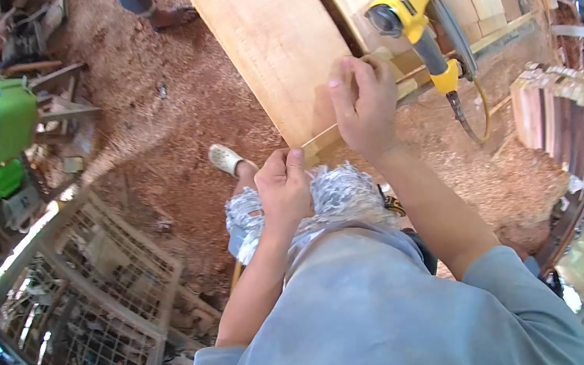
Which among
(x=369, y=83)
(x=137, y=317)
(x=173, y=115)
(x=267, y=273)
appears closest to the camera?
(x=369, y=83)

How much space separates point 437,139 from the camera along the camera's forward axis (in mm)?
1358

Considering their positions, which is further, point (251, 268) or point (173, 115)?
point (173, 115)

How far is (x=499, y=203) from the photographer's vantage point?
160.8cm

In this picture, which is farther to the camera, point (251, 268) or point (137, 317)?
point (137, 317)

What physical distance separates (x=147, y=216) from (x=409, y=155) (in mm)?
1382

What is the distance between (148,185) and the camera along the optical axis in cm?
116.2

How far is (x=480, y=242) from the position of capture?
254mm

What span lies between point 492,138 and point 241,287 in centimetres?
202.7

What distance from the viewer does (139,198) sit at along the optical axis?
3.843 ft

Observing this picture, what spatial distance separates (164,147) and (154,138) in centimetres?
7.4

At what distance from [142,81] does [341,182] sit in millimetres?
1062

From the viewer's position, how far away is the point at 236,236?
2.106 feet

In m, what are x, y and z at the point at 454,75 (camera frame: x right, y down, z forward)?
(0.274, -0.188, 0.314)

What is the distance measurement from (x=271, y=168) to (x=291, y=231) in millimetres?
93

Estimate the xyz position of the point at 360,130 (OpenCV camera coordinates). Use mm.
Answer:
(90, -69, 305)

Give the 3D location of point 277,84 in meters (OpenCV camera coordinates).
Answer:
(-0.022, -0.135, 0.314)

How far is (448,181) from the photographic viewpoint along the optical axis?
1.518 meters

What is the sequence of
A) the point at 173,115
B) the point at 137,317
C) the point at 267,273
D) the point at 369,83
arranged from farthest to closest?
the point at 173,115 > the point at 137,317 > the point at 267,273 > the point at 369,83

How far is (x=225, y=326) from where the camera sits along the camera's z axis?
12.87 inches

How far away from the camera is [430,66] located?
0.309 m

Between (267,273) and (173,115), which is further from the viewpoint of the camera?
(173,115)

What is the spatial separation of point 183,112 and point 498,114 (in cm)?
219.0
